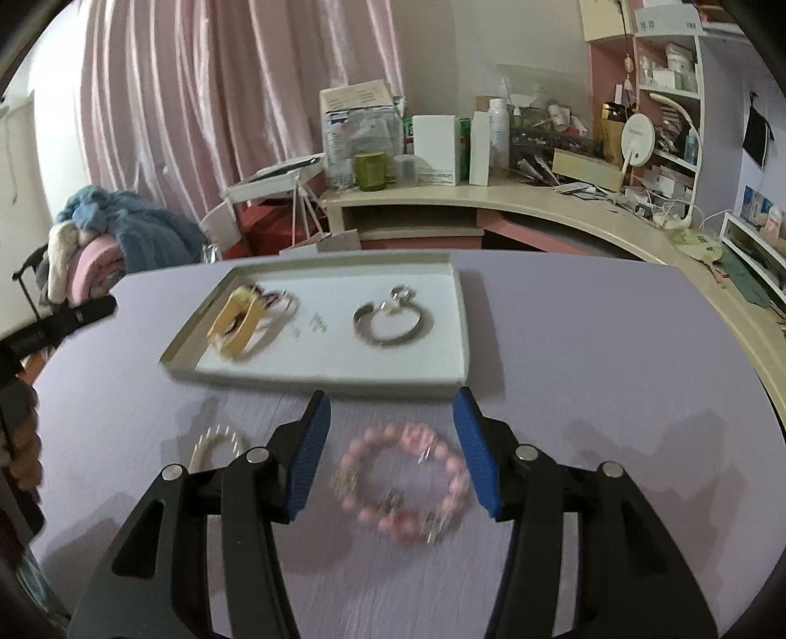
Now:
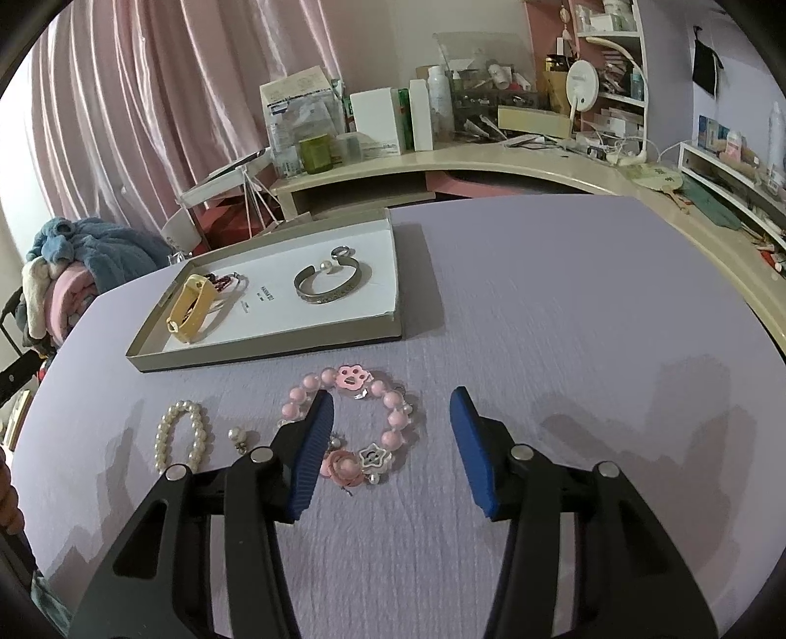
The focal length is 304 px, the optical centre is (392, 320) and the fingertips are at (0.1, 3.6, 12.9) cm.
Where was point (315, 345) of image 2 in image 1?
[373, 394]
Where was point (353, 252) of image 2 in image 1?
[414, 294]
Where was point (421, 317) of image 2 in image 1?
[483, 381]
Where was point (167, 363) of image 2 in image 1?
[204, 379]
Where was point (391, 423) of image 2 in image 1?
[452, 489]
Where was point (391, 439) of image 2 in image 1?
[450, 504]
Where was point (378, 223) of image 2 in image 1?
[441, 267]
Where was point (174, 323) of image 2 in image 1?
[216, 337]
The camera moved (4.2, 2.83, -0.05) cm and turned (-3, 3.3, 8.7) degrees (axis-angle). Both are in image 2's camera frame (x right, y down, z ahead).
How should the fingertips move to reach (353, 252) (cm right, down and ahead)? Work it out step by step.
In image 1: (414, 294)
Lens distortion: small
With the camera's turn undone = (414, 294) rotated by (3, -3.3, -8.7) degrees = (391, 276)
Shift in x = 391 - 353 = 38 px
Pixels from centre = 391 - 392 = -1 px
Depth = (focal length * move right - pixels from centre * move ahead) / shift = (304 * 4.2 - (-1) * (-0.05)) / 38 = (1276.8 - 0.05) / 38 = 1276.75 / 38 = 33.6 cm
Right of the camera ~ -4.4 cm
Down from the camera ~ -7.7 cm
From the fingertips = (right, down, depth) - fingertips = (-4.4, -7.7, 33.6) - (0.1, 3.6, 12.9) = (-4.5, -11.3, 20.7) cm
Between the fingers? no
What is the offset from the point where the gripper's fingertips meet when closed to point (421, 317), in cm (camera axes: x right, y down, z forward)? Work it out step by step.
In image 1: (483, 381)
Lens distortion: too large to triangulate
Depth by eye ~ 23.9 cm
Right of the camera = (x - centre x) * depth / focal length = (421 - 392) * 23.9 / 304 = 2.3 cm
Down from the camera = (y - centre y) * depth / focal length = (317 - 320) * 23.9 / 304 = -0.2 cm
From the fingertips = (right, down, depth) - fingertips = (2.3, -0.2, 23.9) - (0.1, 3.6, 12.9) = (2.2, -3.8, 11.0) cm
Between the fingers? no
